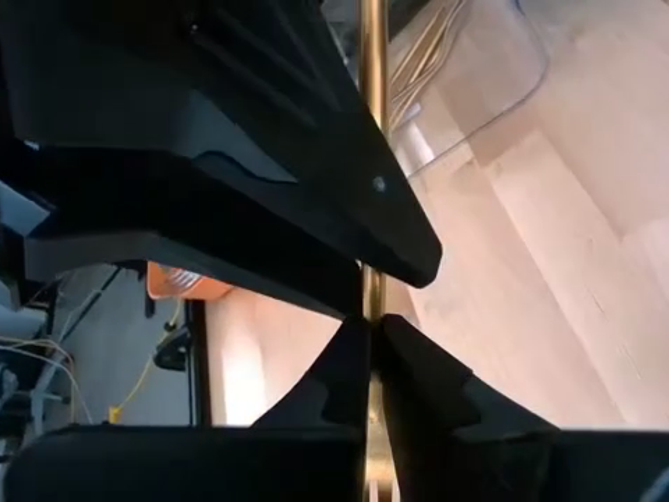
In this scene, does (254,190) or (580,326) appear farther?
(580,326)

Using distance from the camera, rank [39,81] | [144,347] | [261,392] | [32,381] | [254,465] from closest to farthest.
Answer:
[254,465]
[39,81]
[261,392]
[144,347]
[32,381]

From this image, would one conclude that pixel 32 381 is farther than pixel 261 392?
Yes

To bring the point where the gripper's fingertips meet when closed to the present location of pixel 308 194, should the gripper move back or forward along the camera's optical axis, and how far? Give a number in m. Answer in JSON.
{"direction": "back", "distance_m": 0.031}

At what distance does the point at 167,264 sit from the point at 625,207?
0.255 metres

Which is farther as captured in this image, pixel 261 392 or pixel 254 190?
pixel 261 392

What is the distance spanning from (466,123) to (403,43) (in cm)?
13.3

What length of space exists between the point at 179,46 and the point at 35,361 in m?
4.783

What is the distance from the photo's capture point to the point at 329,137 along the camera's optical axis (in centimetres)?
8.1

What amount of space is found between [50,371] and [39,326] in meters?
0.531

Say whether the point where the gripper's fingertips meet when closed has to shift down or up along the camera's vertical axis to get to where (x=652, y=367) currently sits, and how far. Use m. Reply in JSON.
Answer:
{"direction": "down", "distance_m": 0.039}

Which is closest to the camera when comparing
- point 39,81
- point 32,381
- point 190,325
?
point 39,81

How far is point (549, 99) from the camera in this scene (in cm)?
31.1

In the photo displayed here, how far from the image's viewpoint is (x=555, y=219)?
0.285m

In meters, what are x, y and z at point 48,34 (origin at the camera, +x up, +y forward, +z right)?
(0.027, 0.055, -0.036)

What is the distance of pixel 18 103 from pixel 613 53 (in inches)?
13.08

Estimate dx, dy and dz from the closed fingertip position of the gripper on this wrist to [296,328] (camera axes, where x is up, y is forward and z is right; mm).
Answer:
(-55, 325, -46)

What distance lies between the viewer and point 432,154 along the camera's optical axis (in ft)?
1.222

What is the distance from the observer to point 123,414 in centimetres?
277.8

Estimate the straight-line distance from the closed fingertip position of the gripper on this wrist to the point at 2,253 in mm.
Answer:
97

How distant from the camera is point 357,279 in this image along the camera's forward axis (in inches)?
4.51

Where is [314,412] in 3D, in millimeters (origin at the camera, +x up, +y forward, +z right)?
(-22, 62, -3)

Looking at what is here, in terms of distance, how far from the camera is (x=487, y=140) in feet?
1.109

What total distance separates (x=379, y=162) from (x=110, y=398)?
11.238 feet

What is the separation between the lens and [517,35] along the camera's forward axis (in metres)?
0.345

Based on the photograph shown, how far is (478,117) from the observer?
349 millimetres

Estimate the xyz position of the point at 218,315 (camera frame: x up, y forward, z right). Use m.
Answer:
(-0.079, 0.550, -0.143)
